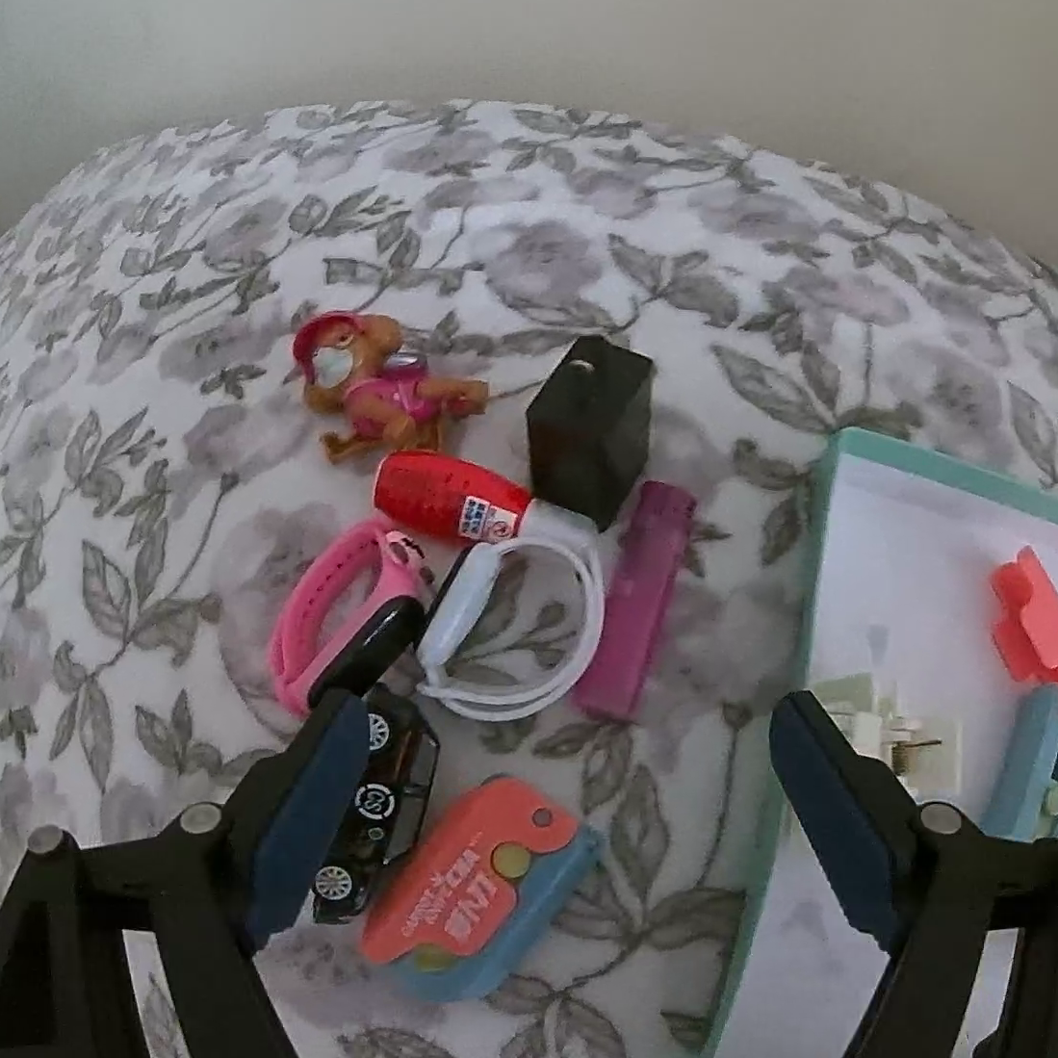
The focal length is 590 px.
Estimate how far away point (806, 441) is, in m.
0.217
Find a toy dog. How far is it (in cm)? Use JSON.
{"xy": [375, 385], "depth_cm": 20.5}
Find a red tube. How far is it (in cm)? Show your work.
Pixel: (452, 496)
Endpoints: (436, 540), (462, 459)
Span in the image = √((462 - 436)² + (540 - 459)²) = 85 px
Actual span ≈ 2.8 cm
Depth = focal length × actual span / span in the image = 590 × 2.8 / 85 = 19.4 cm
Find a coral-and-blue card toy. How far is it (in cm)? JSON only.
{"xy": [472, 890], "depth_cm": 13.6}
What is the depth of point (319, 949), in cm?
14.2
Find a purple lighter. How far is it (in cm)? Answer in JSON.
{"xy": [635, 602], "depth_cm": 18.4}
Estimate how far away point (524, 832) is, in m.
0.143
